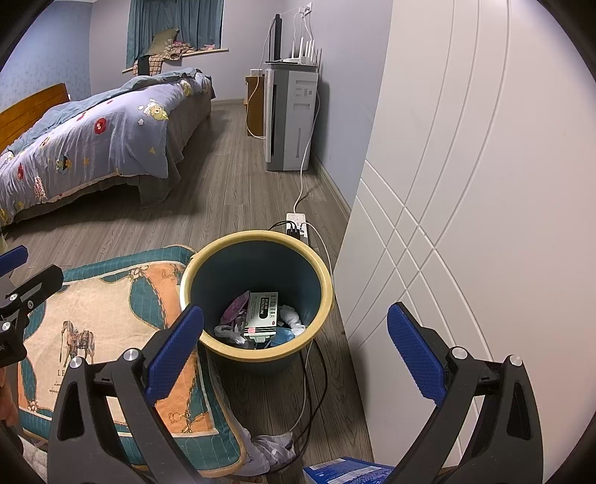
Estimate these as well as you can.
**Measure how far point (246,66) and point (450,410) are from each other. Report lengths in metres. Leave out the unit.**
3.52

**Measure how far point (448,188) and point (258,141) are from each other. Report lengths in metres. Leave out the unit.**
1.60

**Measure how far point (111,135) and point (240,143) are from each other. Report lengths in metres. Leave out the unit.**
1.01

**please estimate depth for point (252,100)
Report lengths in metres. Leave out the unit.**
1.44

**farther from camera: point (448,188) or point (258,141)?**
point (258,141)

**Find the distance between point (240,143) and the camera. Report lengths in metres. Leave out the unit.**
1.55

